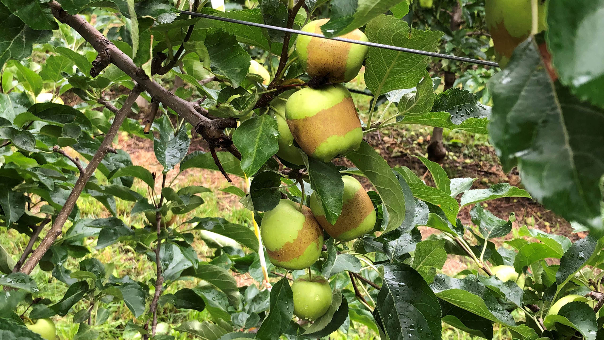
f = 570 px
Q: What's the z-distance of the metal trellis wire at (342, 40) from the camera?
A: 426 millimeters, roughly.
Q: how wide the green apple-like fruit at (324, 121) is?
A: Roughly 66 millimeters.
Q: Tell me the distance between the green apple-like fruit at (324, 121) and the metal trellis wire at (342, 40).
A: 63 millimeters or so.
